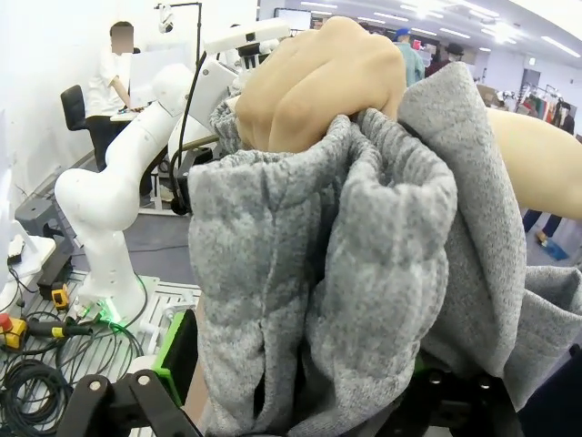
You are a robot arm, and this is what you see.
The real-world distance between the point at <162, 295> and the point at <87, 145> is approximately 3.27 m.
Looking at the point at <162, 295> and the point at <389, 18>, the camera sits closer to the point at <162, 295>.
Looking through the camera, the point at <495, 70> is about 5.22 m away.
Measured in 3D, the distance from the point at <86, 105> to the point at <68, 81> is 0.71 m.
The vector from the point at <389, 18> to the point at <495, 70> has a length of 2.41 m.
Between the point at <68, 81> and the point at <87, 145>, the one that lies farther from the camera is the point at <87, 145>.
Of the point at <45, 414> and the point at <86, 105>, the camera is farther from the point at <86, 105>.
